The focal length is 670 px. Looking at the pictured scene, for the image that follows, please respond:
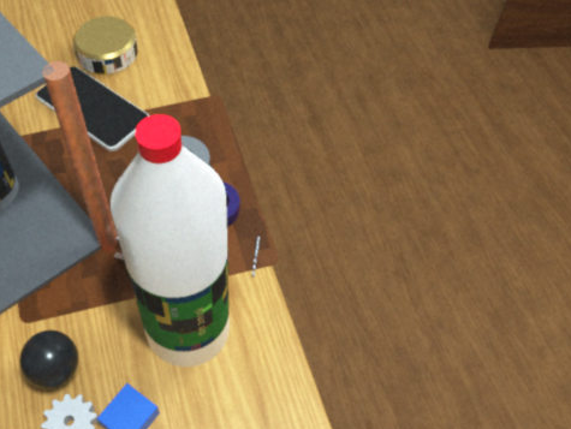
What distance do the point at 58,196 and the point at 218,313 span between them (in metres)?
0.283

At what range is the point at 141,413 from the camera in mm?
623

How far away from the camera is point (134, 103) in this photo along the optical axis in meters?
0.868

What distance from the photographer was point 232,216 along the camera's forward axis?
2.495 feet

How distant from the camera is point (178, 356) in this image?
2.137 ft

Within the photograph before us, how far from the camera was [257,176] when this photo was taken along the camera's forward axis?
1984 millimetres

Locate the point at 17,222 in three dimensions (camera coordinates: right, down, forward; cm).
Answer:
(-30.7, 1.0, 74.7)

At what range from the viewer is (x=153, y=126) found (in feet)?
1.453

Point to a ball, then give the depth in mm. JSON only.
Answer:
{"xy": [48, 359], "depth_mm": 613}

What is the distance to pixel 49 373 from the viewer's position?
61.4 cm

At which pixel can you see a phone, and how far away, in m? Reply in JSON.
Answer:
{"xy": [101, 111], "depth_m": 0.847}

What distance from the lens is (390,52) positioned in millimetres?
2300

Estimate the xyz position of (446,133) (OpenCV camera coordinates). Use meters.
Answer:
(0.484, -0.244, 2.111)
